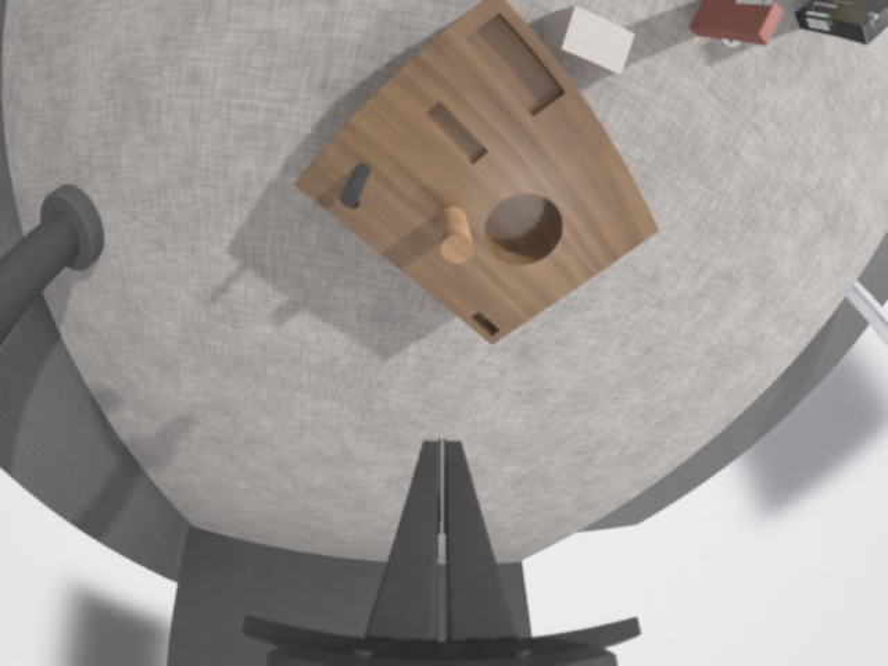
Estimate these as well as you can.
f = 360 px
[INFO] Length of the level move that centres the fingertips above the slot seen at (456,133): 8.0 cm
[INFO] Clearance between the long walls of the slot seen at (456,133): 1.2 cm
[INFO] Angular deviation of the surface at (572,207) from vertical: 90°
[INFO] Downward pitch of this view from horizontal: 47°
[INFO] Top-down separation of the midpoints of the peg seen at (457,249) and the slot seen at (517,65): 9.6 cm
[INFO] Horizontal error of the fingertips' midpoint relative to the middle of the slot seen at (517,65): 12.6 cm
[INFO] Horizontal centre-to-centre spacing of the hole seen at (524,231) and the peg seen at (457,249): 4.5 cm
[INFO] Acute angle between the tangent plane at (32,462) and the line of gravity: 0°
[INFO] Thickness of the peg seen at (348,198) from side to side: 0.9 cm
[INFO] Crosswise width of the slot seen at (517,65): 2.3 cm
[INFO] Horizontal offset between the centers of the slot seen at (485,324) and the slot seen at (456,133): 13.5 cm
